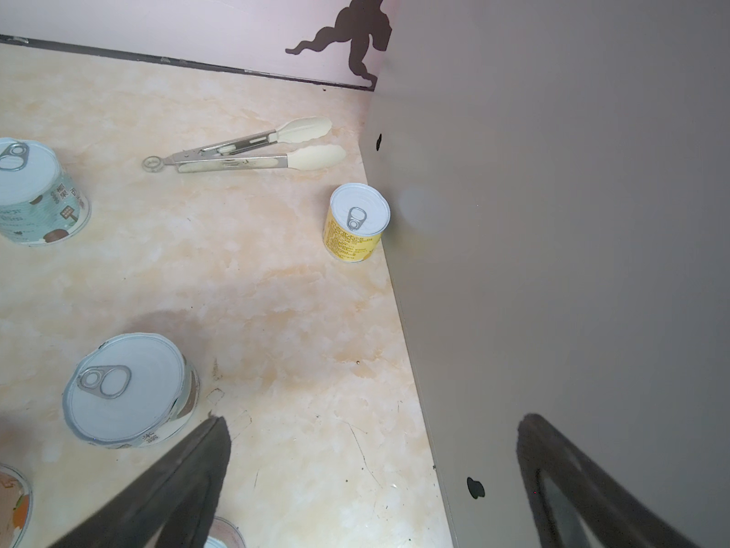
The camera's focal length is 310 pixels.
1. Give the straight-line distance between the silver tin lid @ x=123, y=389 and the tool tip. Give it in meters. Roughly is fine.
Around 0.22 m
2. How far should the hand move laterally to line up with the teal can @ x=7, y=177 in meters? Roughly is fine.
Left 0.32 m
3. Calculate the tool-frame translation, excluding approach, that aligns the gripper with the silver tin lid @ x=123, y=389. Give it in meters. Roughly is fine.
Left 0.18 m, down 0.09 m
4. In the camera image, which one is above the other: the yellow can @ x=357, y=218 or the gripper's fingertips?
The yellow can @ x=357, y=218
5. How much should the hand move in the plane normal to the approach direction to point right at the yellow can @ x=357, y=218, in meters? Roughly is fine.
Left 0.01 m, down 0.03 m
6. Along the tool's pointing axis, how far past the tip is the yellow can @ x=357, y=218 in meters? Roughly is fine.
Around 0.28 m
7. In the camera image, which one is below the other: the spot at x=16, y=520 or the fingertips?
The spot at x=16, y=520
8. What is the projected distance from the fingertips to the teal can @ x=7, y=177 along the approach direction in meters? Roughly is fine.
Around 0.21 m
